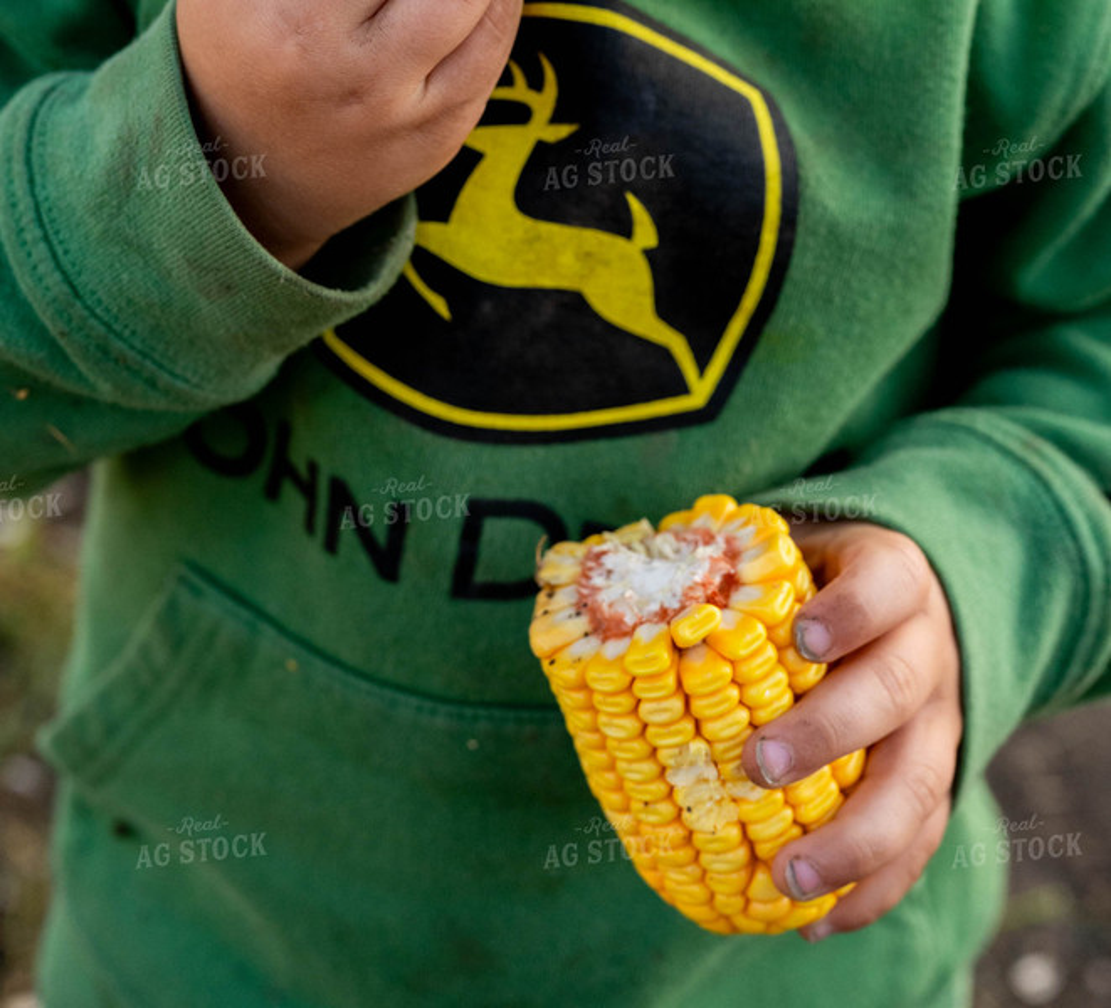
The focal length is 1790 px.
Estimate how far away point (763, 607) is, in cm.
31.1
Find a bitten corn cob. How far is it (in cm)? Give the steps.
Location: (688, 699)
Edges: (644, 521), (742, 931)
Apparent size = sqrt((742 - 644)**2 + (931 - 521)**2) = 422 px
Physical size ~ 7.5 cm
Depth = focal length * physical size / apparent size = 1790 * 7.5 / 422 = 31.8 cm
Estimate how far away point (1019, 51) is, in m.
0.338
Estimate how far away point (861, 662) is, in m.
0.325
